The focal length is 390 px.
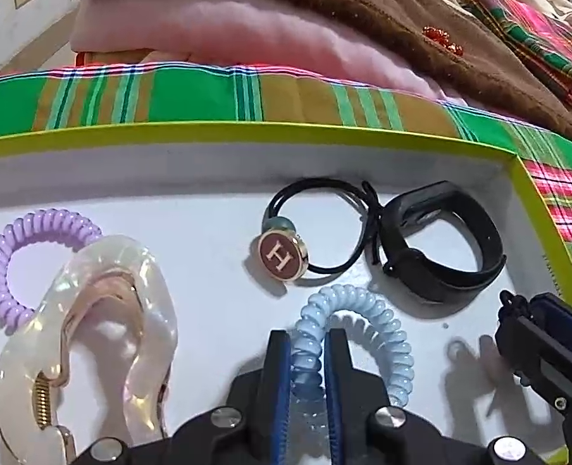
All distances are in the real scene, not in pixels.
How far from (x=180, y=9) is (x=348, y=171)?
230 mm

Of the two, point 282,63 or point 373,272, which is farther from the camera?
point 282,63

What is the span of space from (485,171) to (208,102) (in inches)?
5.95

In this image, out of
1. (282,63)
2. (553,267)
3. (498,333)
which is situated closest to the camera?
(498,333)

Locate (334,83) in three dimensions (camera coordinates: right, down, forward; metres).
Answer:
(0.028, -0.090, 0.222)

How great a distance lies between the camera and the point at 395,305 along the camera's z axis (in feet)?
0.504

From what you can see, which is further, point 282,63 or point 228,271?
point 282,63

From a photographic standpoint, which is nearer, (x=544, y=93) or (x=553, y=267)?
(x=553, y=267)

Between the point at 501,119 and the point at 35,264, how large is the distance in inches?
12.30

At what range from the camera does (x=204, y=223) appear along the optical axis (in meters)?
0.156

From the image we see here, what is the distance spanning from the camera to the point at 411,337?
5.81 inches

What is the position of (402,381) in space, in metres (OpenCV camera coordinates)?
(0.042, 0.054, 0.129)

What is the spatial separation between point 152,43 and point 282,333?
1.006 feet

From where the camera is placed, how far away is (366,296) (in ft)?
0.460

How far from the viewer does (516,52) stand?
1.537 feet

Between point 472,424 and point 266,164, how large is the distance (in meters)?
0.140

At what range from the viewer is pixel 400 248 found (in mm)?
151

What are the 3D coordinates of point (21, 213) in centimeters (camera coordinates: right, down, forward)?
(-11.5, -0.9, 14.1)

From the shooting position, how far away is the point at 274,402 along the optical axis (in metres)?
0.084

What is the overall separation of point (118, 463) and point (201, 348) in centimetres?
6.8

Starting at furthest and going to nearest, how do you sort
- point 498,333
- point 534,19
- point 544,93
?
point 534,19 → point 544,93 → point 498,333

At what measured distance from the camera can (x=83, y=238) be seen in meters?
0.136

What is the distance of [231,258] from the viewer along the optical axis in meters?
0.150
